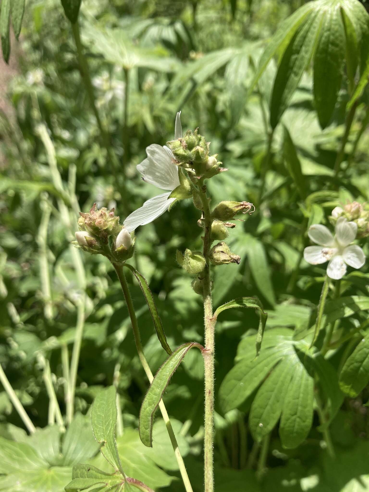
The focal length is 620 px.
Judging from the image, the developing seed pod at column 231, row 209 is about 1.2 cm long.
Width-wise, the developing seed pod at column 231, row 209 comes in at 0.5 cm.
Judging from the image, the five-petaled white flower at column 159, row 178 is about 3.6 cm long.
